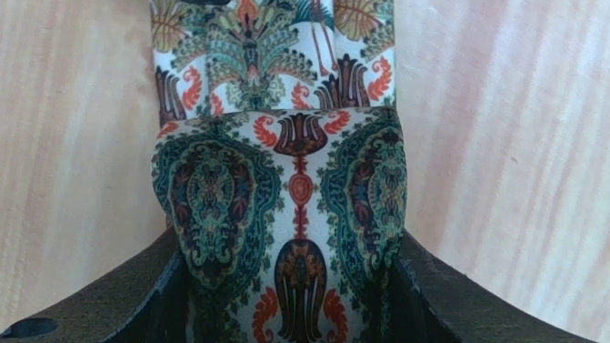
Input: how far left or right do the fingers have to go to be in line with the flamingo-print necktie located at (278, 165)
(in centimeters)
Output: 0.2 to the left
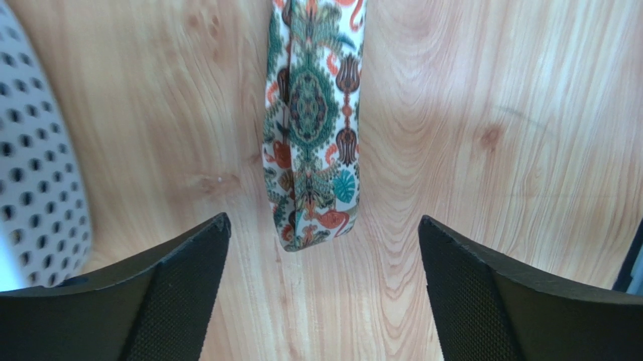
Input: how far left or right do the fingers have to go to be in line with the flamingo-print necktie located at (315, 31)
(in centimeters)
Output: 0.4 to the left
